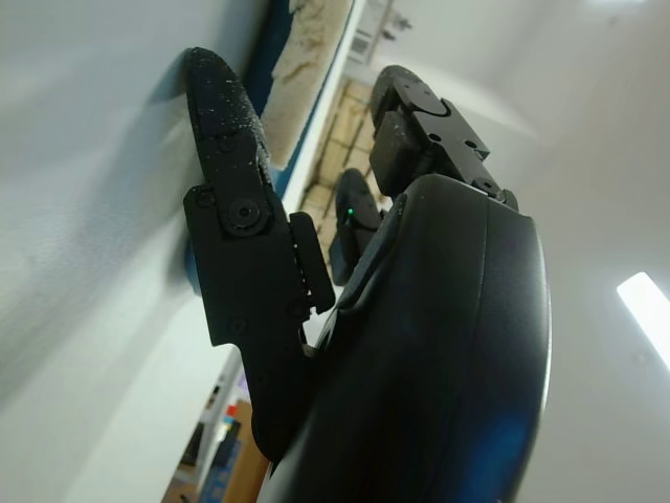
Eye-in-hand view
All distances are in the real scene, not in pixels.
direct distance point (125,320)–point (278,52): 12.2cm
lens-to-point (229,304) distance: 7.2cm
point (85,314) distance to camera: 9.4cm
point (125,320) camera distance: 12.1cm
point (233,247) distance to camera: 7.5cm
point (276,424) depth value: 6.7cm
point (278,52) depth (from camera): 12.8cm
distance from camera to point (134,249): 10.5cm
